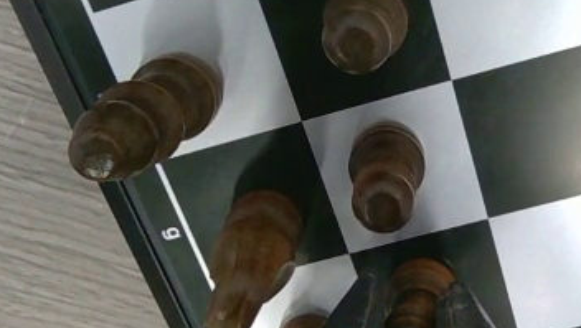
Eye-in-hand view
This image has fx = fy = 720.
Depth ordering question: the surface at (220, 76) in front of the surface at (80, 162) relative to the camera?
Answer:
no
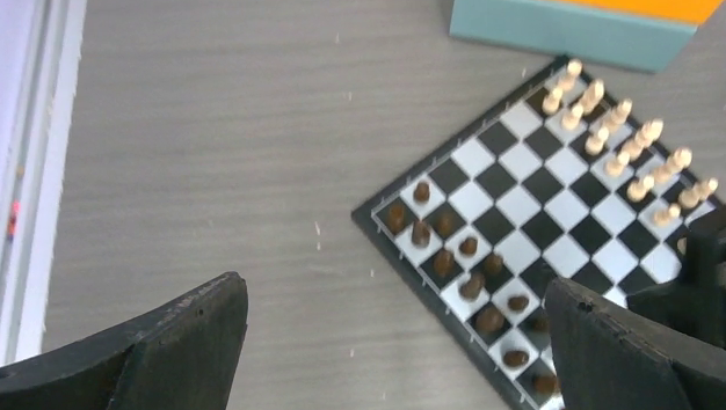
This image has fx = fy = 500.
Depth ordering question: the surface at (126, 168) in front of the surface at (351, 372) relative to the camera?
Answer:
no
